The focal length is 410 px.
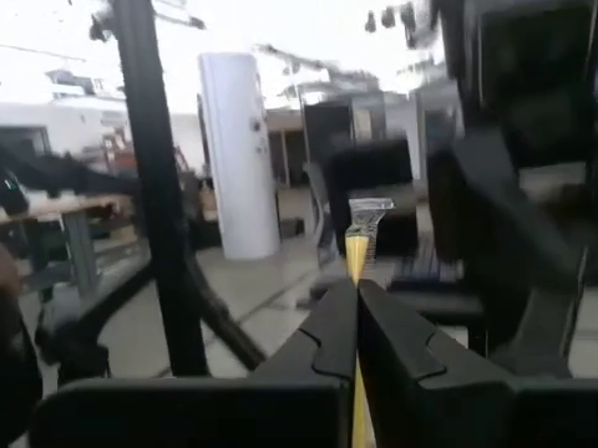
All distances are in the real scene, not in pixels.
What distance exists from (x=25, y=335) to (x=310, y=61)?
347.1cm

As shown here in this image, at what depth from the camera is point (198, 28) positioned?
141.86 inches

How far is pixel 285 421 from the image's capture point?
36 mm

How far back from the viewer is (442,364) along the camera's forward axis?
0.061 meters

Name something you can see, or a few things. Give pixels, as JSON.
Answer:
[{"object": "yellow utensil", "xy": [356, 254]}]

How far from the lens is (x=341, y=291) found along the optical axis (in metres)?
0.094

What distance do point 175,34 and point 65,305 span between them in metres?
3.643

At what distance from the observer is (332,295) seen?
0.304ft

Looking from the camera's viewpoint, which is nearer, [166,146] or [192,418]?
[192,418]

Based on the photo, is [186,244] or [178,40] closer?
[186,244]

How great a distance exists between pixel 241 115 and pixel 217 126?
0.787ft

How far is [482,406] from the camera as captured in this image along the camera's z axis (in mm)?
41

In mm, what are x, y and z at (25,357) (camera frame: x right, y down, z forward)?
(-373, 183, 566)

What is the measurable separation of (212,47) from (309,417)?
4.001m

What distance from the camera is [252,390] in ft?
0.116

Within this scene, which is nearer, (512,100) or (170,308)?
(512,100)

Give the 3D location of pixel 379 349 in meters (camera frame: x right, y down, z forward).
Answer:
(0.016, 0.024, 0.078)

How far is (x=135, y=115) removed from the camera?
1.398 feet
